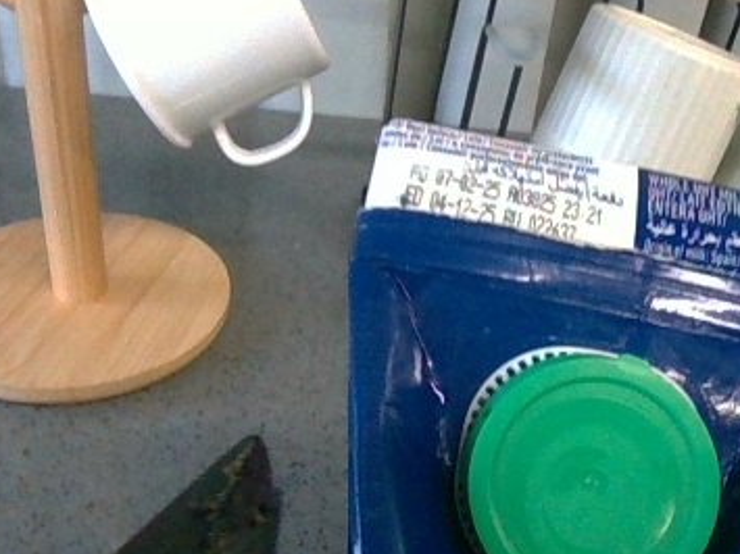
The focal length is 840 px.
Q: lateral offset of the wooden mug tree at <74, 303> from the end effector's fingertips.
Estimate: 7.1 inches left.
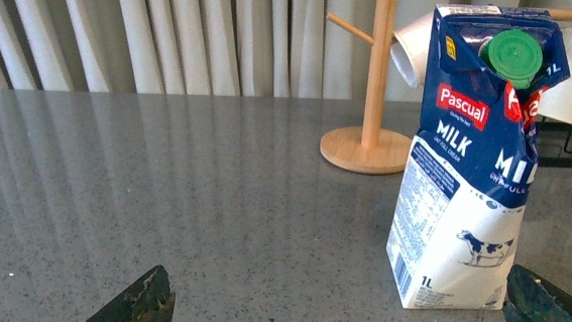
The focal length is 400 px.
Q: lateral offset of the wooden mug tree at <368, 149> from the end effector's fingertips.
Estimate: 3.3 inches right.
